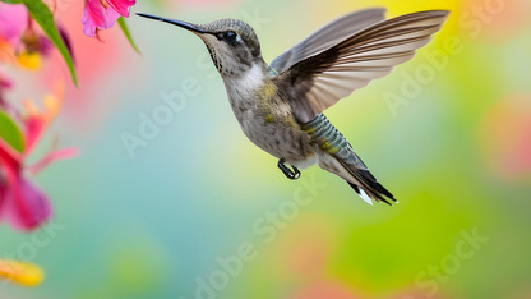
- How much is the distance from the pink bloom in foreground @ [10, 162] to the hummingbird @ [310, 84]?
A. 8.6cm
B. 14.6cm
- A
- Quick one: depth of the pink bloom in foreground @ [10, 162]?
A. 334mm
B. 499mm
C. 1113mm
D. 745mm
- A
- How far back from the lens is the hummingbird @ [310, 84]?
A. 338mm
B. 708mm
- A
